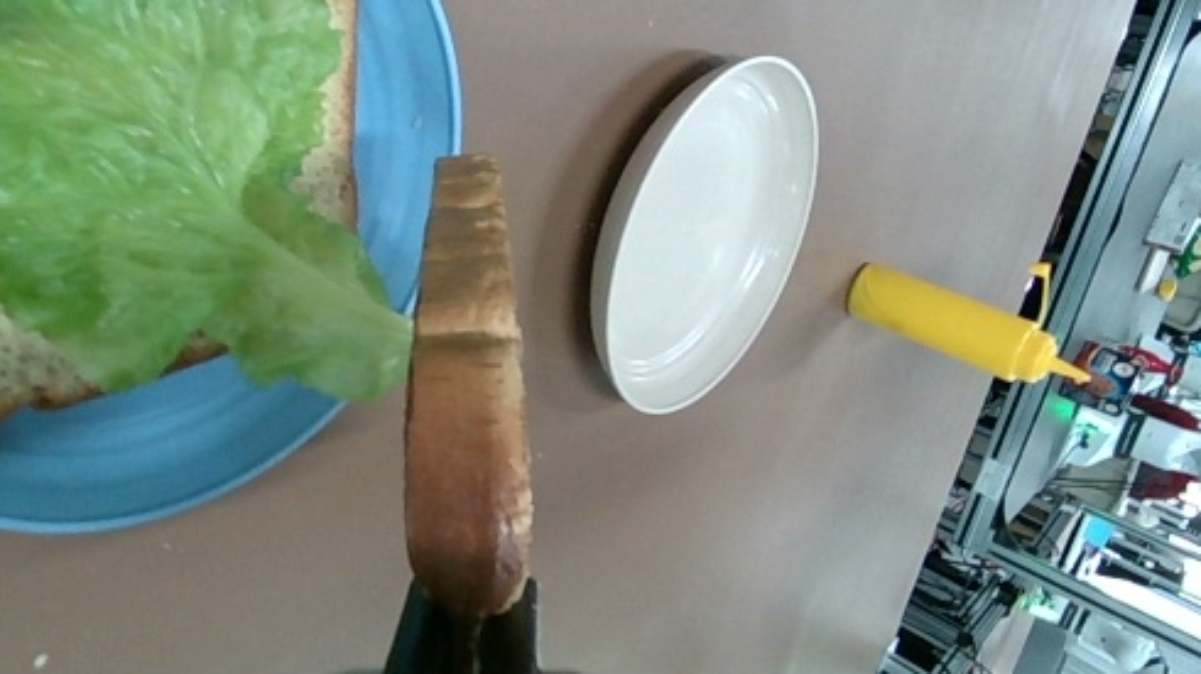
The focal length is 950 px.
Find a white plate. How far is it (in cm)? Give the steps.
Location: (709, 207)
Edge pixels: (630, 400), (776, 58)
Apparent span = √((776 − 630)² + (400 − 58)²) = 372 px
Physical span ≈ 19.8 cm
Depth = focal length × physical span / apparent span = 950 × 19.8 / 372 = 50.6 cm
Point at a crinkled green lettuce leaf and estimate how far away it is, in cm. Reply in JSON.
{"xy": [99, 91], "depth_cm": 21.9}
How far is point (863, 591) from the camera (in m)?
1.246
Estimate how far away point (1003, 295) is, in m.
1.276
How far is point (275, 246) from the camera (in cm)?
24.9
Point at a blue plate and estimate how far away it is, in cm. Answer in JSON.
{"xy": [148, 452], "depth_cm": 29.5}
